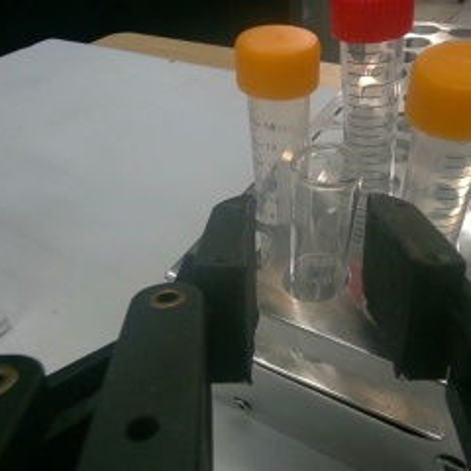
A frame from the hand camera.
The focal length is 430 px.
Looking at the picture, what's the actual width of the orange cap @ (275, 48)? 20 mm wide.
